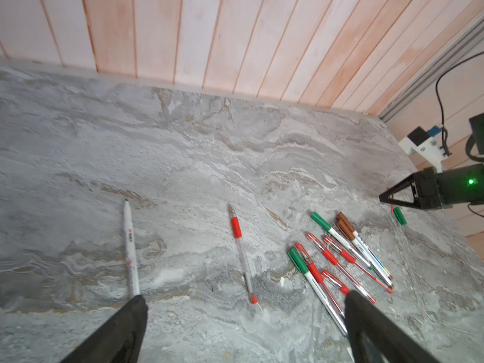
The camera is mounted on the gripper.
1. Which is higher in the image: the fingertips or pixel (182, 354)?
the fingertips
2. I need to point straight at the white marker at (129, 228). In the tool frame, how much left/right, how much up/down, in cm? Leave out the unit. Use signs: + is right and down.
-14.0, 6.7
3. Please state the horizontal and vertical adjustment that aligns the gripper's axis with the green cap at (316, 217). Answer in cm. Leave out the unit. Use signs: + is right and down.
13.6, 12.8
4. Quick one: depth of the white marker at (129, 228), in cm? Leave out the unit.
25.1
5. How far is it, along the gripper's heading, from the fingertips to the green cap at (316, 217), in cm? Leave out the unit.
25.0
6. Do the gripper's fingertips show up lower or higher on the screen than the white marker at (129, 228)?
lower
